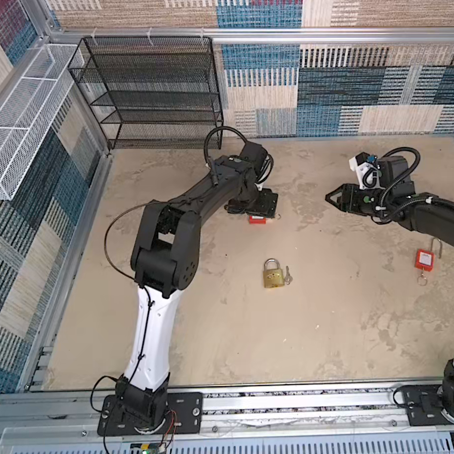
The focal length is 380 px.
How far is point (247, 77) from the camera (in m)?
1.110
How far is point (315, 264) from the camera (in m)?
0.944
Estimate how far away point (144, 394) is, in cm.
62.9
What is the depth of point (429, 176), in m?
1.146
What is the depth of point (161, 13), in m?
0.938
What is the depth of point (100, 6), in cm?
91.8
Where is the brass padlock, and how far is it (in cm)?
(273, 278), 91.4 cm
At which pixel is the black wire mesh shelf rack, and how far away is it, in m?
(144, 92), 1.127 m
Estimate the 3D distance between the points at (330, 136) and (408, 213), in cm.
59.7
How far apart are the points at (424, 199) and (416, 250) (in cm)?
31.4
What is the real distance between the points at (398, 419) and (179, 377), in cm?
44.9
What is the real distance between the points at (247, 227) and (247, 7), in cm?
56.7
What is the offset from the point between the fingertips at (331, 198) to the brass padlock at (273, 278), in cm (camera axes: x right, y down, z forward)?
-15.1, 19.2, -4.7
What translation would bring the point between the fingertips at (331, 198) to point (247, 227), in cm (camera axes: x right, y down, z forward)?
-22.1, 8.3, 6.7
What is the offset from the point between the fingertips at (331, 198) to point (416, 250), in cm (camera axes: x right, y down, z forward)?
22.1, 13.6, 1.5
